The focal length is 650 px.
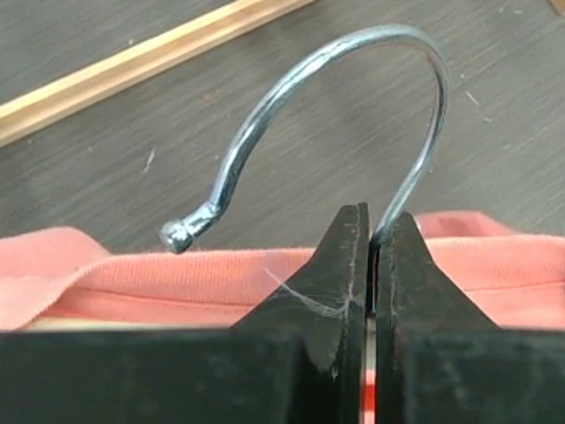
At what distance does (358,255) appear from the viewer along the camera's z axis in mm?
111

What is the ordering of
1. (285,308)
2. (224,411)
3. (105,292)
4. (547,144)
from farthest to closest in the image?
1. (547,144)
2. (105,292)
3. (285,308)
4. (224,411)

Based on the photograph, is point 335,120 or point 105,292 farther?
point 335,120

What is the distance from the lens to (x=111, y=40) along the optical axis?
649 mm

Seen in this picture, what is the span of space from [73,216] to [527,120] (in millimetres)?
433

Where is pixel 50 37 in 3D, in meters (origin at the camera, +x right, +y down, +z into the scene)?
(-0.223, -0.171, 0.654)

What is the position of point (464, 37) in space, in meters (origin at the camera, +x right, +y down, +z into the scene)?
(0.183, -0.176, 0.625)

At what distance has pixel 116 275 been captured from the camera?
15.5cm

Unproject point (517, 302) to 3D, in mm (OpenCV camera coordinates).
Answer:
(56, 22, 152)

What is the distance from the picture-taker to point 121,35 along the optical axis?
64.9cm

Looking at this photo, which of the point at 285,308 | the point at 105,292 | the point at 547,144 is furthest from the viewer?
the point at 547,144

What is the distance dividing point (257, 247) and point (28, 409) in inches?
22.27

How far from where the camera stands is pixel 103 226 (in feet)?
2.013

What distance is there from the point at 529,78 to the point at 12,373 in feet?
2.122

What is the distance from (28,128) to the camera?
628 millimetres

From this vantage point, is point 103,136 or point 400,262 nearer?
point 400,262

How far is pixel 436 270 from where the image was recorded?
0.102 m

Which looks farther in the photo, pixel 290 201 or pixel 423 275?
pixel 290 201

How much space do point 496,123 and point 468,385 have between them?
61.3cm

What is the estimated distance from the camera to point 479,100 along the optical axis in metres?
0.611

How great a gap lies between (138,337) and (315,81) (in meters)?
0.606

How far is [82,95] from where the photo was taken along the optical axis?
2.042 feet

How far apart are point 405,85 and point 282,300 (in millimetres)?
557
